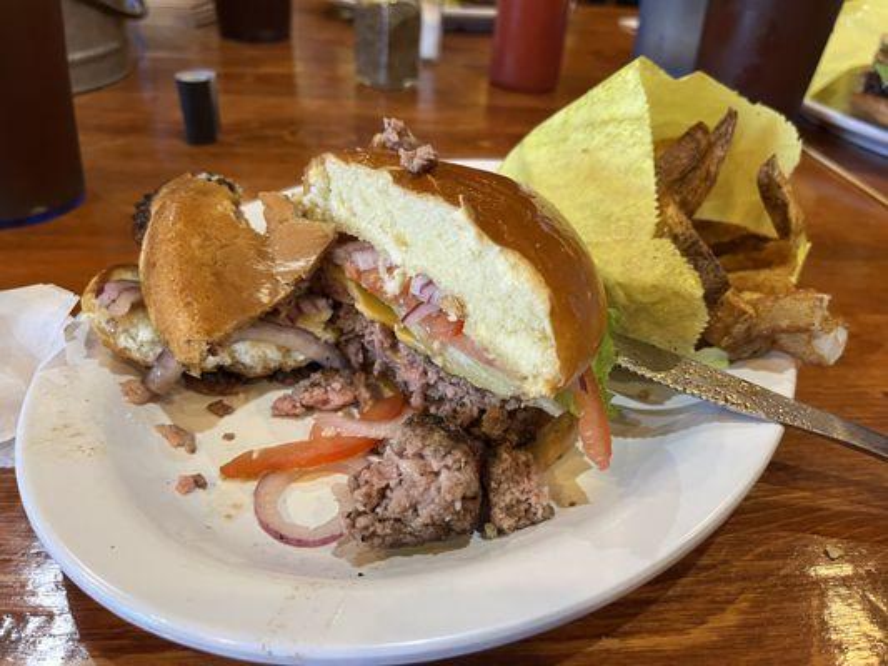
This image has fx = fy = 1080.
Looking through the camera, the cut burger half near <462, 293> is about 0.376 m away.
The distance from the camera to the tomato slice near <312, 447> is 0.384 m.
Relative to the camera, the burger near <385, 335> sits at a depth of 0.413 m.
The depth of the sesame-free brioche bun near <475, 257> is 0.365 m.
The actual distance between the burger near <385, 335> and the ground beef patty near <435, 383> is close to 0.030 m.
